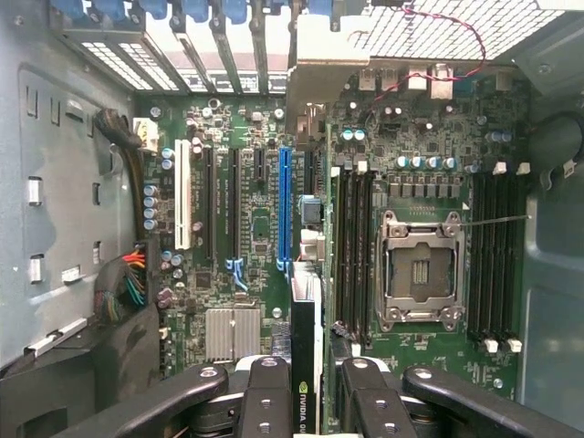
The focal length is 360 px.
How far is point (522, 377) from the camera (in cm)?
30.9
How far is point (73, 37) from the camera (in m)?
0.19
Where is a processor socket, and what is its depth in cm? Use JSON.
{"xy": [421, 270], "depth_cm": 30.4}
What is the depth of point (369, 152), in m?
0.30
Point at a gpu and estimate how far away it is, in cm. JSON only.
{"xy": [307, 365], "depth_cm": 12.0}
